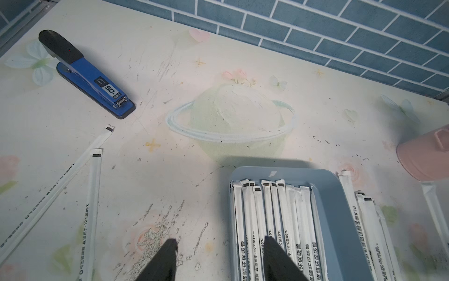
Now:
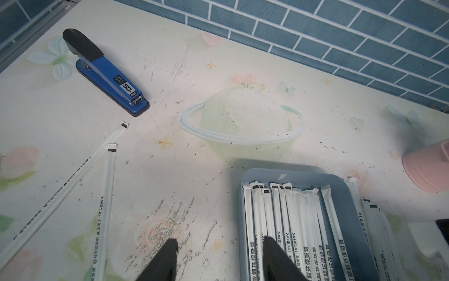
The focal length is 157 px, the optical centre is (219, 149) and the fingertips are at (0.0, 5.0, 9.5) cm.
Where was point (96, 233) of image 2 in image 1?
[82, 242]
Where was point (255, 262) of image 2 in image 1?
[245, 262]
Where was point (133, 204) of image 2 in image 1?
[120, 210]
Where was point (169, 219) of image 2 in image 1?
[158, 224]
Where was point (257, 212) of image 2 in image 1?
[248, 211]
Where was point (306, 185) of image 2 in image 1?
[299, 181]
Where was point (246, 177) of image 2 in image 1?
[236, 175]
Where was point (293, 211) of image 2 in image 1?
[286, 208]
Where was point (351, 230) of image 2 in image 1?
[345, 225]
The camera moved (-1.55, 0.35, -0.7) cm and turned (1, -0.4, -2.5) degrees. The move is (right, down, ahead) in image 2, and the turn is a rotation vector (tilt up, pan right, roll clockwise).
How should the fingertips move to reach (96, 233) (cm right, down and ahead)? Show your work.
In image 1: (82, 242)
Lens distortion: small
Corrected for the turn = (82, 242) rotated by (-1, 0.4, 2.5) degrees = (79, 239)
Shift in x = 79 - 96 = -17 px
Pixels from centre = 79 - 219 = -140 px
Depth = (focal length * move right - pixels from centre * move ahead) / shift = (157 * (-1.55) - (-140) * (-0.7)) / (-17) = (-243.35 - 98) / (-17) = -341.35 / (-17) = 20.1 cm
Right of the camera: about -15.7 cm
Down from the camera: about 9.9 cm
Offset = (right, down, depth) - fingertips = (-15.7, 9.9, 20.1) - (0.0, 5.0, 9.5) = (-15.7, 4.9, 10.6) cm
Would the fingertips close on that exact spot? no
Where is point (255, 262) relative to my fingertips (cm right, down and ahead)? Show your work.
In image 1: (245, 262)
Lens distortion: small, but non-square pixels can throw off triangulation
Depth by eye: about 21.1 cm
Right of the camera: about 4.8 cm
Down from the camera: about 14.0 cm
Offset = (right, down, depth) - fingertips = (4.8, 14.0, 21.1) - (0.0, 5.0, 9.5) = (4.8, 9.0, 11.6) cm
Would the fingertips close on that exact spot? no
